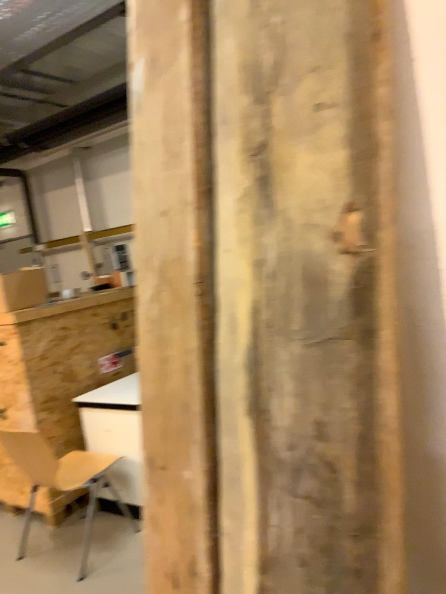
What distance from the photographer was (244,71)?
2.30ft

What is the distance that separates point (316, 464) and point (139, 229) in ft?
1.75

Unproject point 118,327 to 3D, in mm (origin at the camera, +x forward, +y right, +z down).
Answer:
(3887, -809, 287)

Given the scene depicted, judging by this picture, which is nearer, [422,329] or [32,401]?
[422,329]

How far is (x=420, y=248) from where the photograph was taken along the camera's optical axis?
2.01ft

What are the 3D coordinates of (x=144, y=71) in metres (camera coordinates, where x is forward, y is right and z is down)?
(0.93, -0.15, -0.41)

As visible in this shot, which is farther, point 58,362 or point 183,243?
point 58,362

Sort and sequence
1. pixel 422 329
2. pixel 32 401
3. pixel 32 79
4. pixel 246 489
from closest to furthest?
1. pixel 422 329
2. pixel 246 489
3. pixel 32 401
4. pixel 32 79

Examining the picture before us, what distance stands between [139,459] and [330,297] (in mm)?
580

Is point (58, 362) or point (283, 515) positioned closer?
point (283, 515)

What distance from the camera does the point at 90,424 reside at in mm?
3131

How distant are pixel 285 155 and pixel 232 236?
0.46 feet

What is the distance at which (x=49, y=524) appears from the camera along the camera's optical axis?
3.04 m

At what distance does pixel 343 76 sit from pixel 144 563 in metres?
0.94

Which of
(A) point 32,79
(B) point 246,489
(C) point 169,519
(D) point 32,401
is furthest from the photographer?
(A) point 32,79

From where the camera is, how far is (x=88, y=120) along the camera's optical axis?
4016mm

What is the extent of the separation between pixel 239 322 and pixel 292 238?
0.50 ft

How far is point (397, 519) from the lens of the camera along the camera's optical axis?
2.19ft

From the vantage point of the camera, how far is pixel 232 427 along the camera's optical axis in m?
0.73

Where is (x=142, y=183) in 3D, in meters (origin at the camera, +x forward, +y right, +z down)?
(0.94, -0.15, -0.20)

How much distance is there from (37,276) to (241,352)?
2.95 meters

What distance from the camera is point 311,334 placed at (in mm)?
624

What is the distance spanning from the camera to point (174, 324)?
87cm
